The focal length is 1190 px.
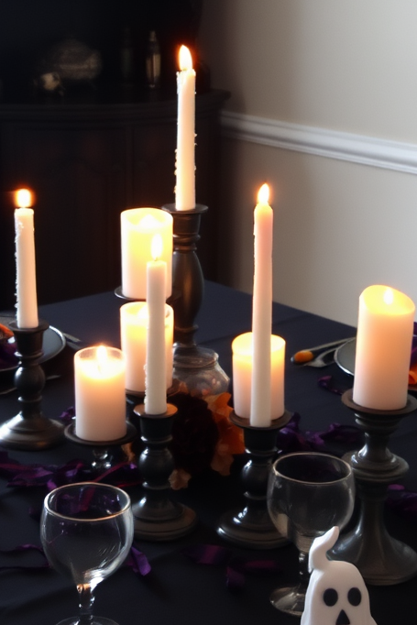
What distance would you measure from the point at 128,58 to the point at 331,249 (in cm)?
84

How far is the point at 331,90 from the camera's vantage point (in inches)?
132

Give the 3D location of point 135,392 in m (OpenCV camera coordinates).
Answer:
(-0.08, 0.09, 1.33)

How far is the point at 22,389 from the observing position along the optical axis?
4.94 feet

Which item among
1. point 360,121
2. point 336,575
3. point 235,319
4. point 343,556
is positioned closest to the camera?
point 336,575

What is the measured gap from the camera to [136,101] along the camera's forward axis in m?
3.35

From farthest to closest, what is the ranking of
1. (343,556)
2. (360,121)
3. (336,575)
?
(360,121)
(343,556)
(336,575)

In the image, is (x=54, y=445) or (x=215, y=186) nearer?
(x=54, y=445)

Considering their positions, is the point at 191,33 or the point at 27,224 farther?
the point at 191,33

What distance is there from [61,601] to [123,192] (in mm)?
2326

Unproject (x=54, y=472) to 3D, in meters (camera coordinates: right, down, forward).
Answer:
(-0.18, 0.19, 1.43)

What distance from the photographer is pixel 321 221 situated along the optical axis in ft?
11.3

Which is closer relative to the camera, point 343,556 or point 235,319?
point 343,556

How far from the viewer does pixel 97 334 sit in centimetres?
191

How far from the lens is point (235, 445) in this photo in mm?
1421

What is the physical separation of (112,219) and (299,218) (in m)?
0.55

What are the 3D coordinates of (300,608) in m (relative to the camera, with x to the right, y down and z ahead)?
(0.09, 0.29, 1.16)

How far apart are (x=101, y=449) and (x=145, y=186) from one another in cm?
218

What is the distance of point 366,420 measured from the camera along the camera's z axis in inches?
46.5

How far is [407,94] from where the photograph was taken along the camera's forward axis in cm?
314

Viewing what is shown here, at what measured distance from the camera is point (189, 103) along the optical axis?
1511 mm

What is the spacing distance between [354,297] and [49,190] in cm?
92

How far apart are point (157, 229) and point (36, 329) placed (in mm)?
200
